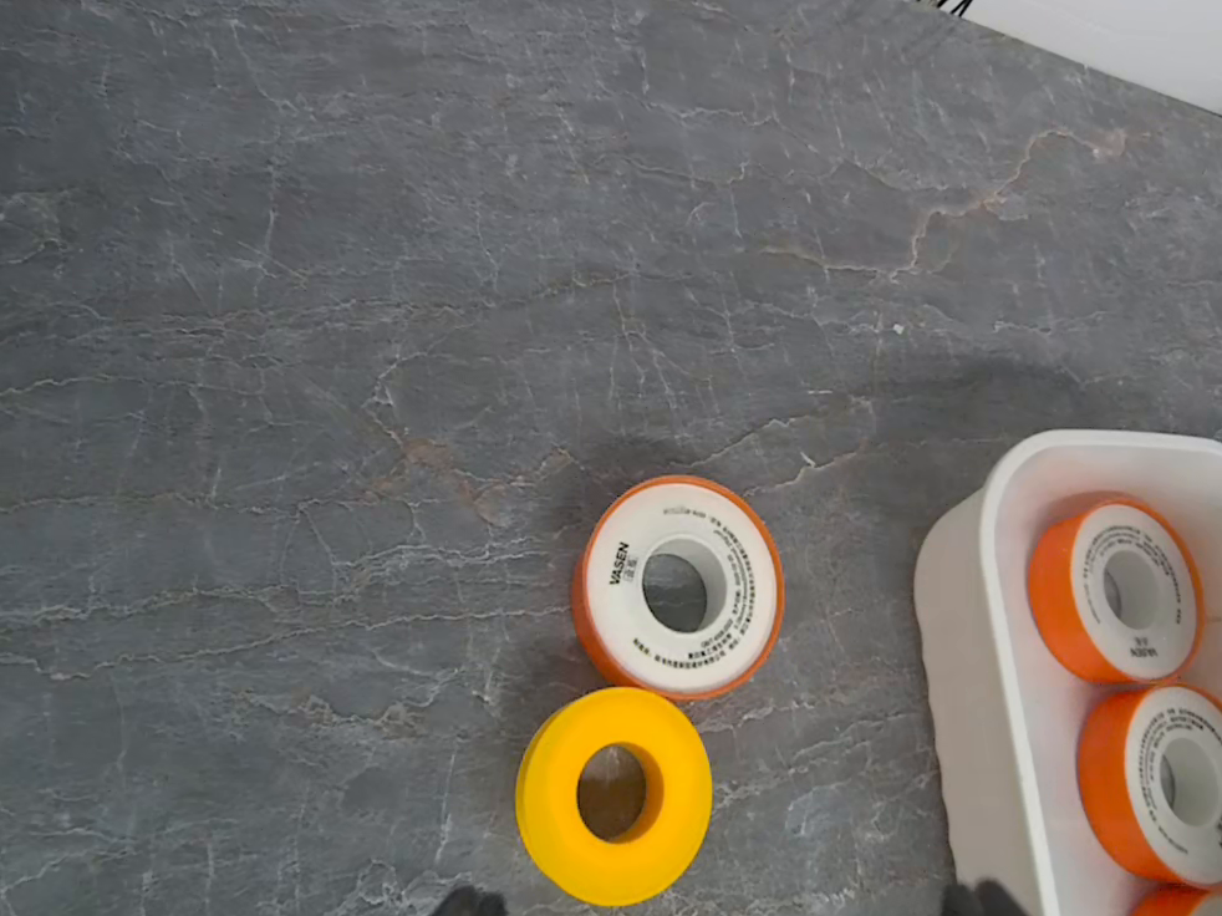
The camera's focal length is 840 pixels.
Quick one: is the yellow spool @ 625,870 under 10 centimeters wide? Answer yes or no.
yes
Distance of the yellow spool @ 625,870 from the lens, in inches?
9.7 inches
